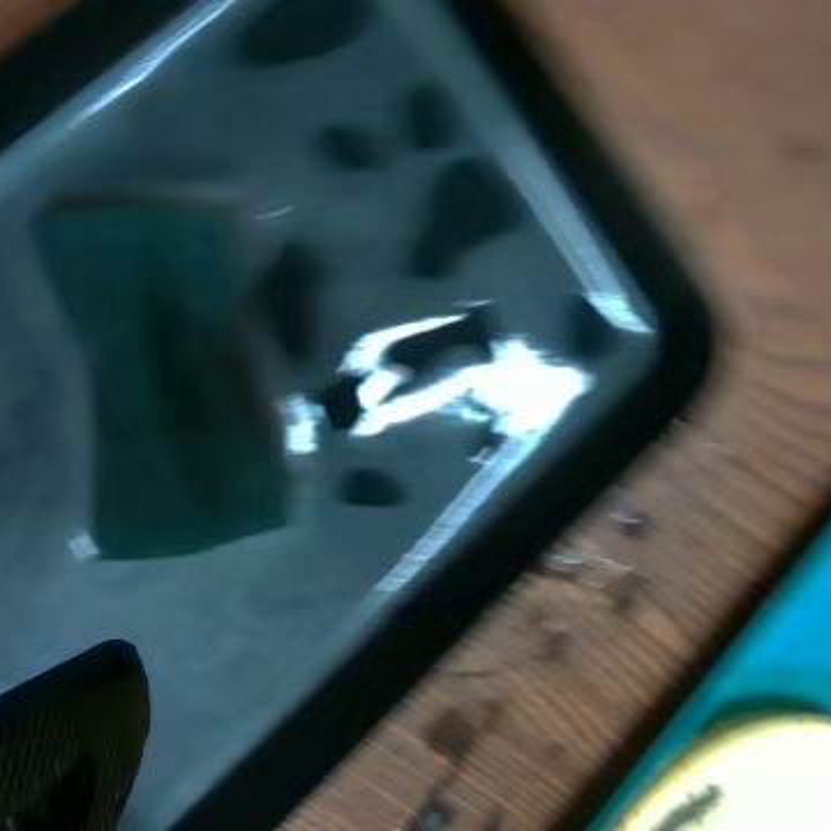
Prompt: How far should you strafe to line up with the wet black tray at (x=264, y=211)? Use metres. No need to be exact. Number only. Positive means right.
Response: -0.07

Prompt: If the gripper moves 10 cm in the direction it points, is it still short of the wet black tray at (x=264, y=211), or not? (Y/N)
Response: Y.

